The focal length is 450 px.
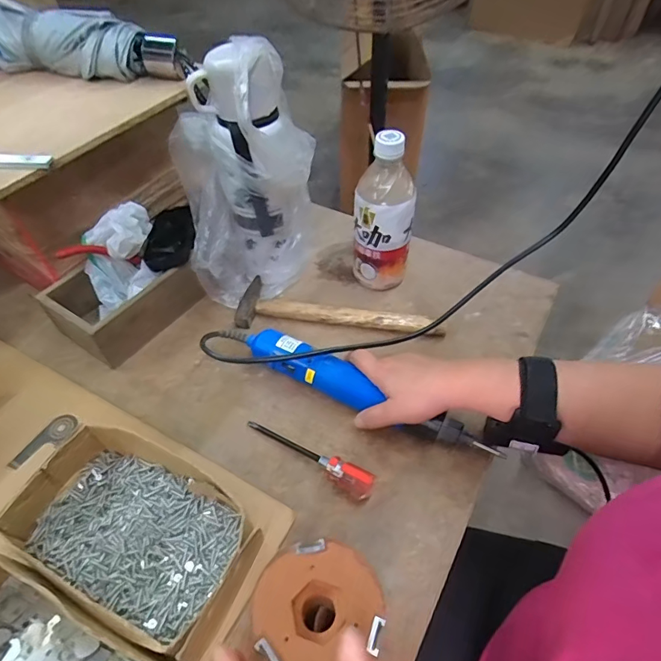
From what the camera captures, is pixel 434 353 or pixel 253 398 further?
pixel 434 353

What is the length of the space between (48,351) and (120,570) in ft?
0.95

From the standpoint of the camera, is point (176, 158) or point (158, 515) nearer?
point (158, 515)

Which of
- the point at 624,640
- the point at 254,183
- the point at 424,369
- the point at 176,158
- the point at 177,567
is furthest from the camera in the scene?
the point at 176,158

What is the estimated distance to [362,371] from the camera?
44.1 cm

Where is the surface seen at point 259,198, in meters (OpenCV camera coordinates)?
(-0.075, -0.140, 0.476)

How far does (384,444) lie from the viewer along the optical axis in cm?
43.5

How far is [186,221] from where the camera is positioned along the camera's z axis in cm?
55.7

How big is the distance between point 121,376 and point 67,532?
17.6 centimetres

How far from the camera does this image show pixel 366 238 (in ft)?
1.70

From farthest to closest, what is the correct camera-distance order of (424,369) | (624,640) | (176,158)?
(176,158)
(424,369)
(624,640)

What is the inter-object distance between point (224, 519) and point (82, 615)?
10.4 centimetres

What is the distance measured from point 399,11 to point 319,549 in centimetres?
84.7

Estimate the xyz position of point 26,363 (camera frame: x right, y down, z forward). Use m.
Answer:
(-0.338, 0.037, 0.499)

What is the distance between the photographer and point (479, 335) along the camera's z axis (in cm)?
52.5

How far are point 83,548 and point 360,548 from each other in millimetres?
219

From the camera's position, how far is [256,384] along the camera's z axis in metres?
0.48

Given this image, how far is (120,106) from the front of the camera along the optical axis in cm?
47.6

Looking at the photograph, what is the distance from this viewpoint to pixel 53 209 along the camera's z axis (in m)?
0.48

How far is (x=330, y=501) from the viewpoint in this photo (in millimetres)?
402

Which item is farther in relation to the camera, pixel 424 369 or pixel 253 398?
pixel 253 398

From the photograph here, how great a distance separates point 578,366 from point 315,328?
0.925 feet

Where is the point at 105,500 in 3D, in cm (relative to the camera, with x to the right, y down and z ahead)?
(-19.1, 14.5, 38.1)
